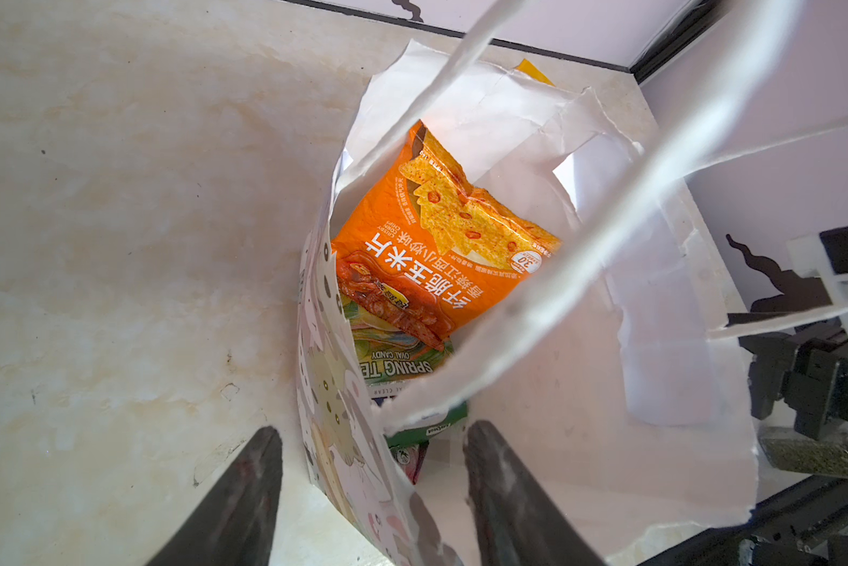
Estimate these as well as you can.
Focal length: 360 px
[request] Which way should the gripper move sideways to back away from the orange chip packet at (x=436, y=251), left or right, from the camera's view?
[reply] left
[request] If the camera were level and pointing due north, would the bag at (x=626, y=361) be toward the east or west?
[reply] east
